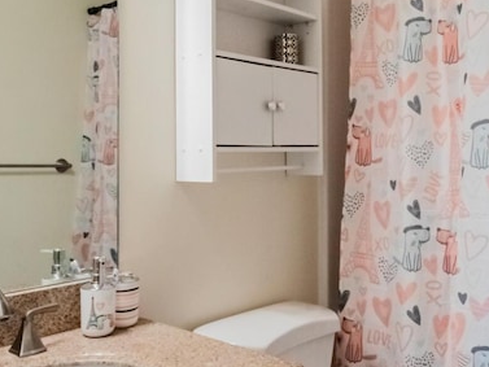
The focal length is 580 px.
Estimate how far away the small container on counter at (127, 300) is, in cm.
127.1
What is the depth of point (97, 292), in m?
1.207
